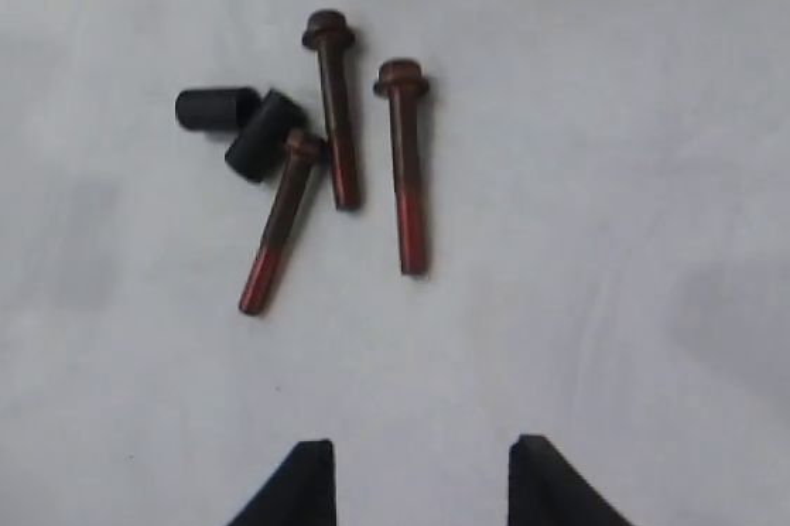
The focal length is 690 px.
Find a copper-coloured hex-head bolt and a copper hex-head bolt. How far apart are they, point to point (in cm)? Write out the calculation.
Copper-coloured hex-head bolt: at (400, 82), depth ≈ 24.0 cm
Copper hex-head bolt: at (303, 146), depth ≈ 25.4 cm
Gap in the image plane ≈ 4.1 cm
Depth gap = 25.4 - 24.0 = 1.4 cm
Distance = √(gap in the image plane² + depth gap²) = √(4.1² + 1.4²) = 4.3 cm
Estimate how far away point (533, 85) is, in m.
0.233
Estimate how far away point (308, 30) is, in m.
0.257
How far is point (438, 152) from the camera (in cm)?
24.6
